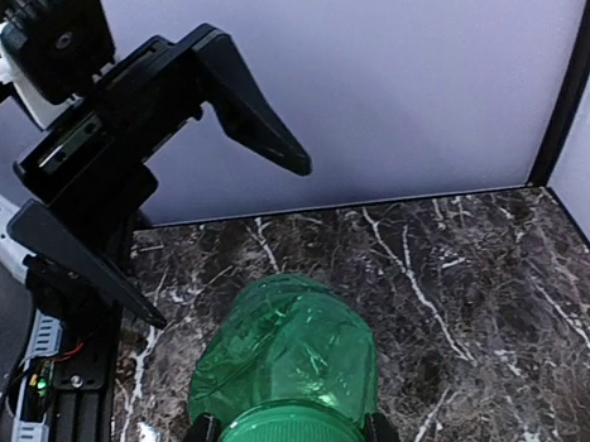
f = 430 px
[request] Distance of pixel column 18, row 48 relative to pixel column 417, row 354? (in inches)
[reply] 19.2in.
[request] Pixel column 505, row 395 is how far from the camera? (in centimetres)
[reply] 43.5cm.
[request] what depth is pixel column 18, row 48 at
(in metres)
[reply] 0.109m.
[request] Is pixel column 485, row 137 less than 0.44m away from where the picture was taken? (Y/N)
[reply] N.
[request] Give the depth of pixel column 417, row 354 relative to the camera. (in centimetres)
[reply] 48.2cm.
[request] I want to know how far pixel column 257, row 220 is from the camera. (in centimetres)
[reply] 64.1cm.
